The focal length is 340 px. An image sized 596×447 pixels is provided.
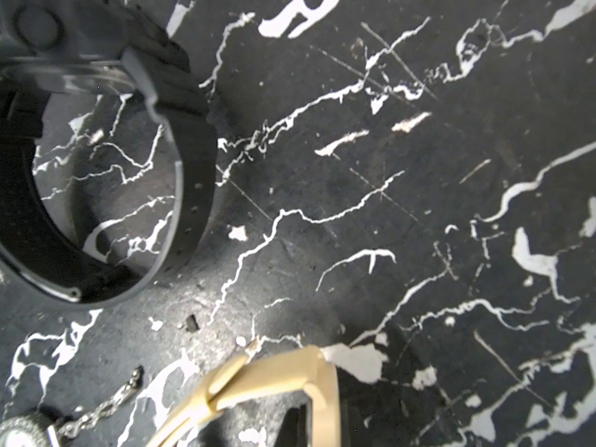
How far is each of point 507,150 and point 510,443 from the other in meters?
0.083

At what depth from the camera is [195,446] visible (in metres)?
0.116

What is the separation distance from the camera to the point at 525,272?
3.87 inches

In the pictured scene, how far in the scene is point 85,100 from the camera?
136 mm

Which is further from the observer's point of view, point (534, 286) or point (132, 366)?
point (132, 366)

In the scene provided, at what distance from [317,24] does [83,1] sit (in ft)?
0.221

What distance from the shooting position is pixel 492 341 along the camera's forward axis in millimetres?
99

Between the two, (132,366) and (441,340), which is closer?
(441,340)

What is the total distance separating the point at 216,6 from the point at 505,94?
0.338ft

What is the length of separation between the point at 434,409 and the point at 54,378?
0.133 meters

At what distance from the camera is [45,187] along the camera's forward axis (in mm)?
137

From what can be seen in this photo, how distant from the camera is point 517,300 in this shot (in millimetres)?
98

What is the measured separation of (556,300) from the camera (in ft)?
0.315

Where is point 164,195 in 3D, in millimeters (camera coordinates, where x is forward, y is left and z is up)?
(126, 46, 9)

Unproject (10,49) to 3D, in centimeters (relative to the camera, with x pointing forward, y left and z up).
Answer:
(8.5, 6.5, 3.7)

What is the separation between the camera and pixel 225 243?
12.0cm
